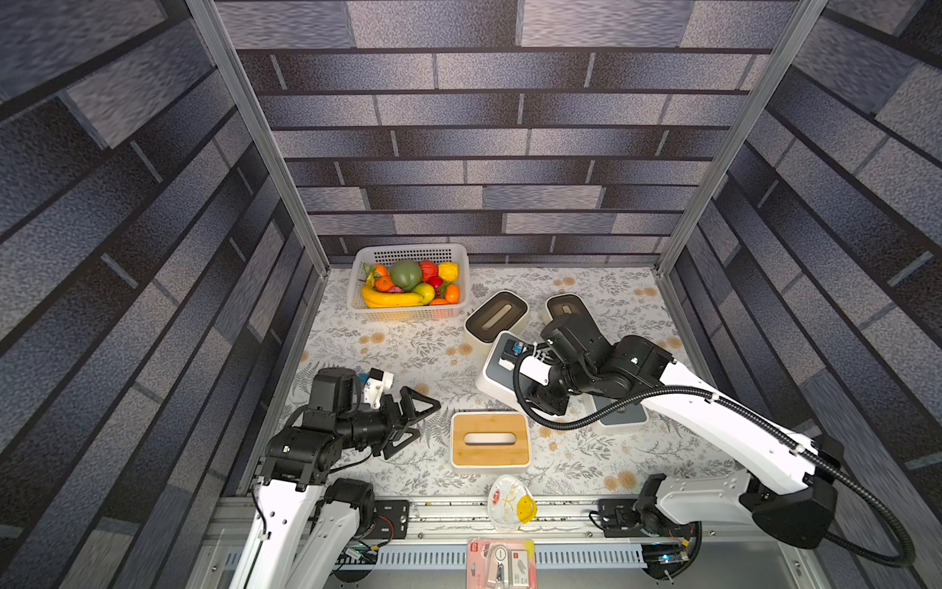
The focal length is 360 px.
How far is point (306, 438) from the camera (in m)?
0.481
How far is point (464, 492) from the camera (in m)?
0.792
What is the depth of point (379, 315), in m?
1.030
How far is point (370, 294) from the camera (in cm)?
101.7
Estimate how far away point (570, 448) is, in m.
0.854
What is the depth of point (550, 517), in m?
0.773
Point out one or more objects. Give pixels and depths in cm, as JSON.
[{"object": "orange toy fruit", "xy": [452, 293], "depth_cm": 108.5}, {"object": "instant noodle cup", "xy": [511, 506], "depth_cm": 69.1}, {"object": "yellow-green toy lemon", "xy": [425, 289], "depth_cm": 106.1}, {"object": "aluminium rail", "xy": [557, 512], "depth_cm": 78.1}, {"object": "white plastic fruit basket", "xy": [389, 281], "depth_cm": 110.0}, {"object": "yellow toy banana", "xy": [373, 299], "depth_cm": 102.0}]
